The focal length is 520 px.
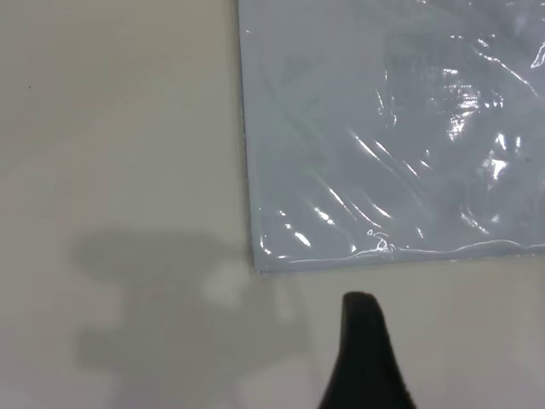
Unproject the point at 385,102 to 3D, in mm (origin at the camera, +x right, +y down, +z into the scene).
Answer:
(83, -84, 404)

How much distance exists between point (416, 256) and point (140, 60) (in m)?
0.246

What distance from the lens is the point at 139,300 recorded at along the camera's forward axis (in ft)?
1.146

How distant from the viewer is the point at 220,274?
1.190 feet

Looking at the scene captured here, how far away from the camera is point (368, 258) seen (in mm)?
388

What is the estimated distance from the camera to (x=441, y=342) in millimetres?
391

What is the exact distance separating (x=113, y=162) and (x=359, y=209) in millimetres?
179

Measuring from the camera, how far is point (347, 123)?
0.397 metres

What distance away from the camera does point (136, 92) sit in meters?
0.362

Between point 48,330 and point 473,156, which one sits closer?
point 48,330

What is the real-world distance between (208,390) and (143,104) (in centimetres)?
20.0

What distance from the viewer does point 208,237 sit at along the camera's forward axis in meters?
0.364

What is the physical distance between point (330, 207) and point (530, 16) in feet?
0.765

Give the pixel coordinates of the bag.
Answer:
(383, 128)

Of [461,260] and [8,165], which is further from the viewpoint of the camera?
[461,260]

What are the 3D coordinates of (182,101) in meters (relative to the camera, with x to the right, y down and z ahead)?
(-0.067, -0.077, 0.368)

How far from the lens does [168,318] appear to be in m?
0.352
